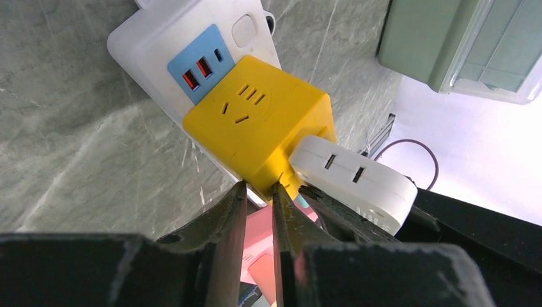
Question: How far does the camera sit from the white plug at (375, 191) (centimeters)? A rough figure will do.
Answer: Roughly 11 cm.

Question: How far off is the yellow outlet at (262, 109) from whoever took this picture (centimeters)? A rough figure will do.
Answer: Looks like 13 cm.

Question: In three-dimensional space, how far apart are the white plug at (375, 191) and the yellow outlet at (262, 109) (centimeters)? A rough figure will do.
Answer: About 6 cm.

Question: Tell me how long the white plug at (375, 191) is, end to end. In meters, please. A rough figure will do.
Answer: I'd say 0.05 m.

